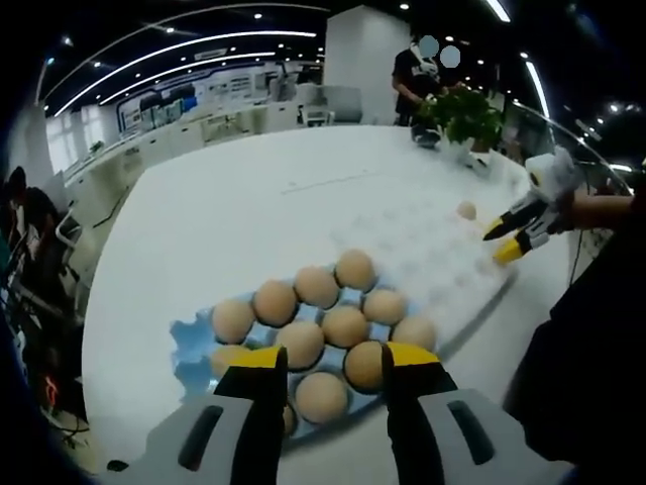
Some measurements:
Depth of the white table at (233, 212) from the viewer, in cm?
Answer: Estimated at 37.6 centimetres.
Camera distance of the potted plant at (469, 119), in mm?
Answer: The depth is 562 millimetres.
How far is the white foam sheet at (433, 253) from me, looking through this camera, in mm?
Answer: Close to 272 millimetres.
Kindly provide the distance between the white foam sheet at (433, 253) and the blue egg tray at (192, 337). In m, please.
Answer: My estimate is 0.313 metres.
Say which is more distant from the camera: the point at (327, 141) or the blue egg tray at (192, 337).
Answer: The point at (327, 141).
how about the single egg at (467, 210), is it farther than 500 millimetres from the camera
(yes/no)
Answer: no
